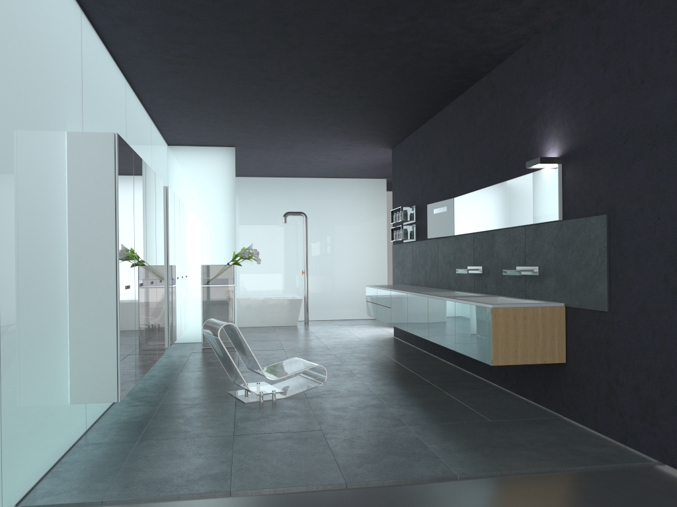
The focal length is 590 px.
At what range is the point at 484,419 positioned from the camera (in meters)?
5.50

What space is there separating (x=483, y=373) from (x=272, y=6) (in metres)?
4.91

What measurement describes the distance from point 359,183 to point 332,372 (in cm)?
852

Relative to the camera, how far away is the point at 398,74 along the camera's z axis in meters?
7.14

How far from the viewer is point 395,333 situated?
1170 centimetres

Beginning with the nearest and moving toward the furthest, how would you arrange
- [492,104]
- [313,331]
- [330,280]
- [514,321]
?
1. [514,321]
2. [492,104]
3. [313,331]
4. [330,280]

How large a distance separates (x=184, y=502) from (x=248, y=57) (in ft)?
15.6

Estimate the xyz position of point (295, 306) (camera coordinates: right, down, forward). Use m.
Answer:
(-1.05, 0.98, 14.18)

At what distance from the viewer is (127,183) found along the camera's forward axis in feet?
17.1

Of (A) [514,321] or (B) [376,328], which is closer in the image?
(A) [514,321]

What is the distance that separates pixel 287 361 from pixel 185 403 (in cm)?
132

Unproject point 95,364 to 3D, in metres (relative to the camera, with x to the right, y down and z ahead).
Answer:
(-1.98, 0.80, 4.78)

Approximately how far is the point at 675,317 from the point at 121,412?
5000 mm

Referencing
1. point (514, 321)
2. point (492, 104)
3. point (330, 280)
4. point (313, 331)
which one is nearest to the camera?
point (514, 321)

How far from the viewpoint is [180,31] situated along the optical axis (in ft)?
18.9

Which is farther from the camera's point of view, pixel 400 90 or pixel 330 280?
pixel 330 280

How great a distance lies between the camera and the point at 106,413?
587cm

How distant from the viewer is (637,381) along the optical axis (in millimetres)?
4496

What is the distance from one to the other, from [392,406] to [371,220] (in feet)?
32.9

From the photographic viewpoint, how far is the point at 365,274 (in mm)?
15669

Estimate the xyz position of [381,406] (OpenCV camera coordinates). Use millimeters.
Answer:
(447, 1448, 6051)

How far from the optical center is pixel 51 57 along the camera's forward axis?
173 inches

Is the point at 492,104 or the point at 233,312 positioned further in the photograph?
the point at 233,312
